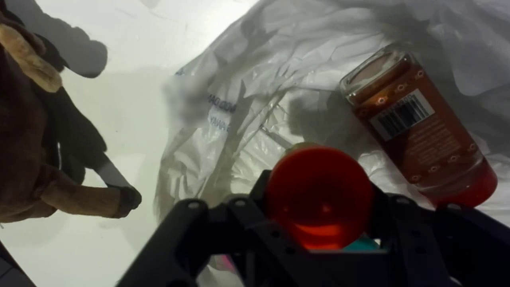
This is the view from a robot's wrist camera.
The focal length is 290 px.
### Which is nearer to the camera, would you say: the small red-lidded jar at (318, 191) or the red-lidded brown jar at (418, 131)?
The small red-lidded jar.

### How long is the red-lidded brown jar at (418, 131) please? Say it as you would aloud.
Eleven centimetres.

